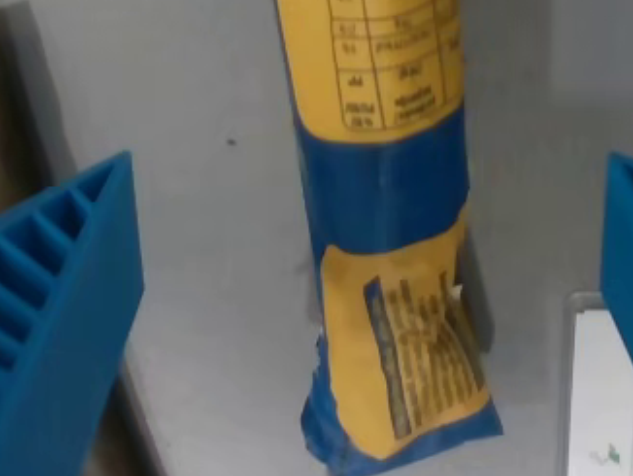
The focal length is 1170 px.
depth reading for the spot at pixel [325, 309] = 9.1 inches
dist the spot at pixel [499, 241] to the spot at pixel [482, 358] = 1.1 inches
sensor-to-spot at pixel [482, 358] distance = 10.3 inches
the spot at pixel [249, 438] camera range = 10.8 inches
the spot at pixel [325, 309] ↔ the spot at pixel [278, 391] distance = 1.7 inches
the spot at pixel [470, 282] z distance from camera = 9.9 inches
